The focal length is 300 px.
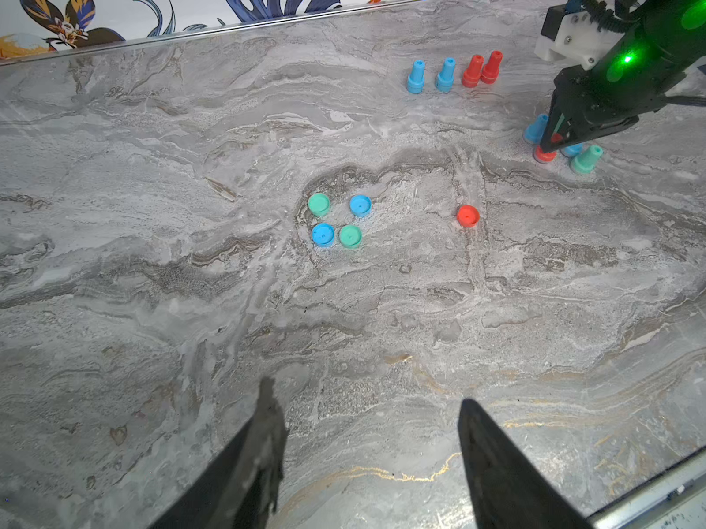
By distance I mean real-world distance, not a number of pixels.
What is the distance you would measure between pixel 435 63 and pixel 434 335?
0.41 meters

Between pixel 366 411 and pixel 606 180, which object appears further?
pixel 606 180

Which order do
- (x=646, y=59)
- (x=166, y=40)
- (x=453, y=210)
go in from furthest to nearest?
(x=166, y=40), (x=453, y=210), (x=646, y=59)

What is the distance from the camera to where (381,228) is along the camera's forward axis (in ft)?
1.16

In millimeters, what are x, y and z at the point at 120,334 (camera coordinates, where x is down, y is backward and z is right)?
(64, -311, -227)

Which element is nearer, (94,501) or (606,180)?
(94,501)

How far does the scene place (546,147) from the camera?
35.4cm

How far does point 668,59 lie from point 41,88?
74.2 centimetres

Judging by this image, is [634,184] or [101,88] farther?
[101,88]

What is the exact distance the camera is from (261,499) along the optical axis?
0.260 feet

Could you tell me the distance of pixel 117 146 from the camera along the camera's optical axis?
1.310 ft

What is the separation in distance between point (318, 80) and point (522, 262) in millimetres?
381

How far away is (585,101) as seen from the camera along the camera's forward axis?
29.1cm

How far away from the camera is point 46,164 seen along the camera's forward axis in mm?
388

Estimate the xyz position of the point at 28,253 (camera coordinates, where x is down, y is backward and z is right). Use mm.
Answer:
(-11, -343, -349)

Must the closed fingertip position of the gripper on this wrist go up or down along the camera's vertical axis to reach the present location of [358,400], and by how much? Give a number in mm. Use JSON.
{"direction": "down", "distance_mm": 74}

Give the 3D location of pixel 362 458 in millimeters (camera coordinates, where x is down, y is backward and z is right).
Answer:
(159, -270, 9)

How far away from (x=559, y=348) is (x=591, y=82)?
260 mm

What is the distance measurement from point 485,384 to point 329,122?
1.189 feet

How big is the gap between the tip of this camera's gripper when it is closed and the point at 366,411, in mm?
203

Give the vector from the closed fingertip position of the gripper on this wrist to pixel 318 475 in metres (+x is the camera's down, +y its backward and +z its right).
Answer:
(0.124, -0.169, -0.035)

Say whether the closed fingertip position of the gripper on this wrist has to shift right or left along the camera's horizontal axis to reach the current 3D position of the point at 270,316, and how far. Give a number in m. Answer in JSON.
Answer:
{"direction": "left", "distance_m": 0.090}

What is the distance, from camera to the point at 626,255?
33.7cm

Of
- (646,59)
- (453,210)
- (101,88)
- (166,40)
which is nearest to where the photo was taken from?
(646,59)

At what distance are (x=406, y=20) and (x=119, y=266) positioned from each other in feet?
1.85

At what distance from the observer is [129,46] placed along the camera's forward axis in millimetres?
474

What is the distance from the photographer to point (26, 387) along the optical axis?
294 millimetres
